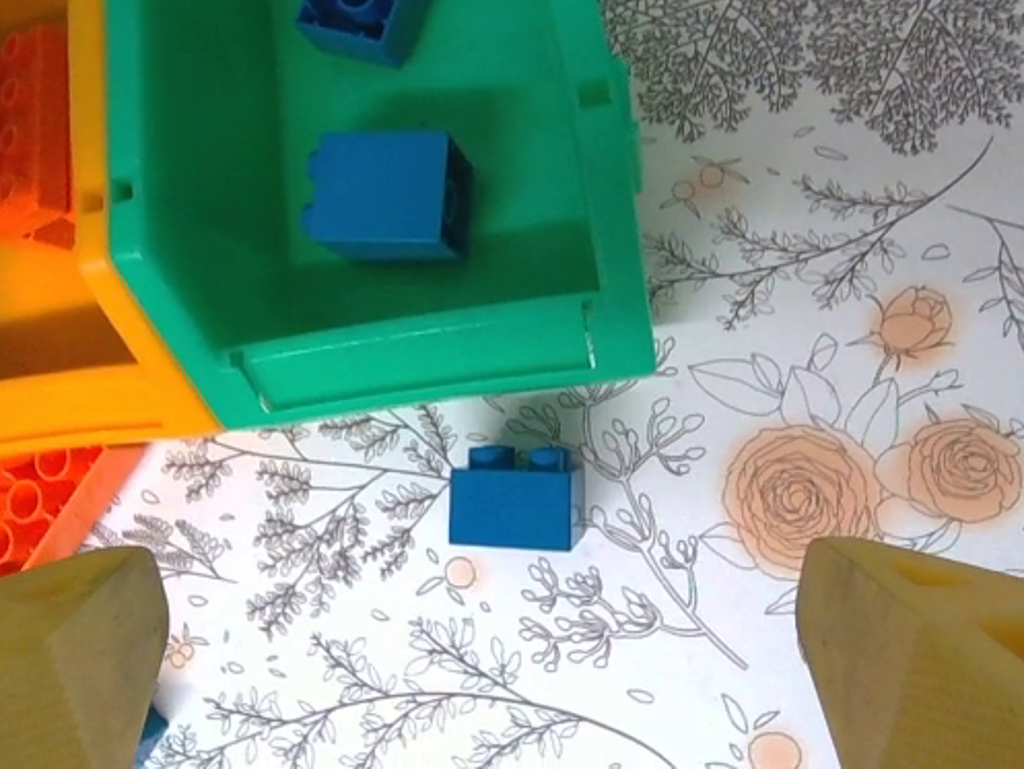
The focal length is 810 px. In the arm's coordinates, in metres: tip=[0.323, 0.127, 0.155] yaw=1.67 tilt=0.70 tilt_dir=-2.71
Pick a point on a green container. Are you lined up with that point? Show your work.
Green container: pixel (423, 368)
Spot straight below the gripper: (609, 502)
Gap right in the picture ≈ -0.042 m
Gap up in the picture ≈ 0.035 m
Picture right, in the arm's axes = (cos(yaw), sin(yaw)) = (cos(1.67), sin(1.67)) = (-0.099, 0.995)
Picture up, in the arm's axes = (-sin(yaw), cos(yaw)) = (-0.995, -0.099)
Move = gap right × picture right + gap up × picture up = -0.042 × (-0.099, 0.995) + 0.035 × (-0.995, -0.099) = (-0.031, -0.045) m
Target = tip + move = (0.323, 0.127) + (-0.031, -0.045) = (0.292, 0.082) m
Distance to move = √((-0.031)² + (-0.045)²) = 0.055 m
Lined up (within 0.02 m)? 0.055 ≥ 0.02, so no
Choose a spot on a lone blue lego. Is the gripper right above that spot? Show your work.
Lone blue lego: pixel (516, 499)
Spot straight below the gripper: (609, 502)
Gap right in the picture ≈ -0.020 m
Gap up in the picture ≈ 0.002 m
Picture right, in the arm's axes = (cos(yaw), sin(yaw)) = (cos(1.67), sin(1.67)) = (-0.099, 0.995)
Picture up, in the arm's axes = (-sin(yaw), cos(yaw)) = (-0.995, -0.099)
Move = gap right × picture right + gap up × picture up = -0.020 × (-0.099, 0.995) + 0.002 × (-0.995, -0.099) = (0.000, -0.020) m
Target = tip + move = (0.323, 0.127) + (0.000, -0.020) = (0.323, 0.107) m
Distance to move = √(0.000² + (-0.020)²) = 0.02000 m
Lined up (within 0.02 m)? 0.02000 ≥ 0.02, so no
